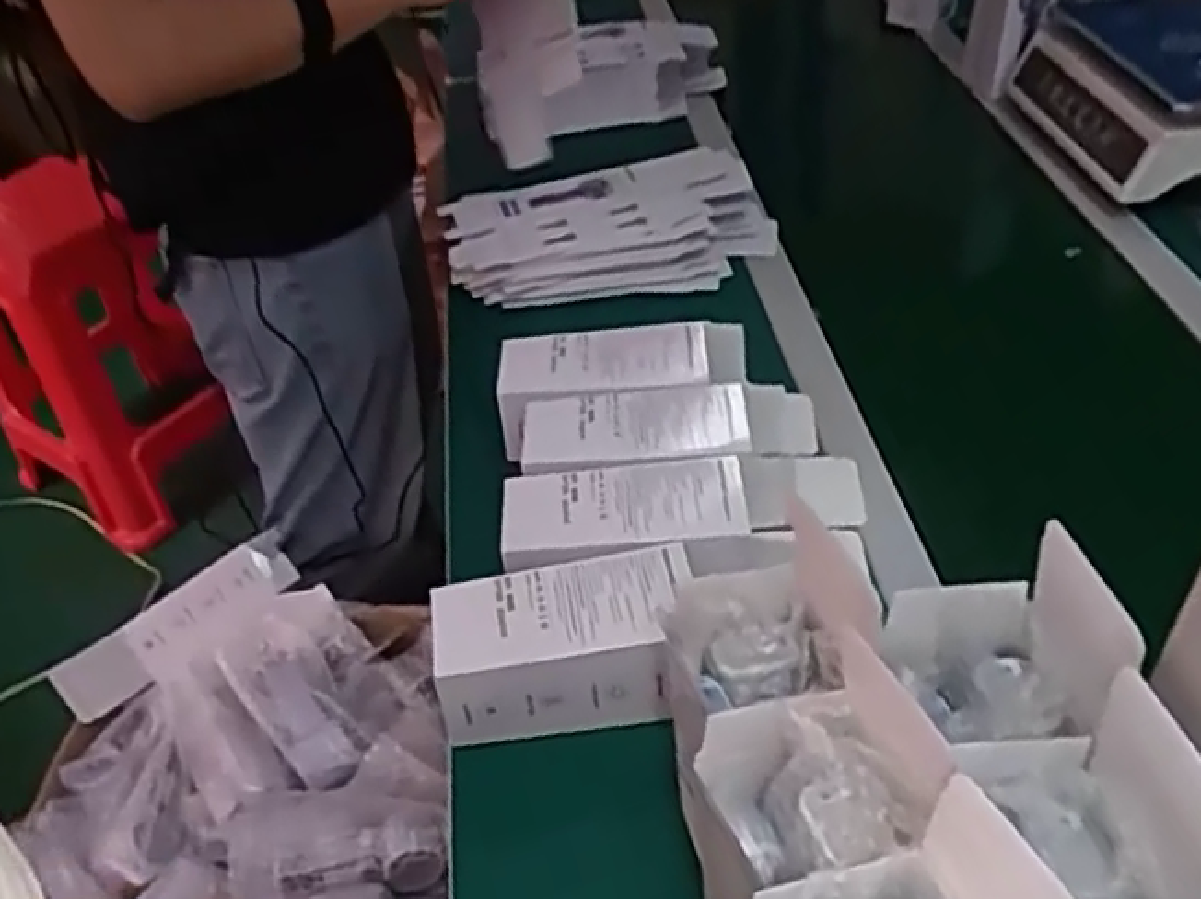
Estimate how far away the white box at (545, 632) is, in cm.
65.5
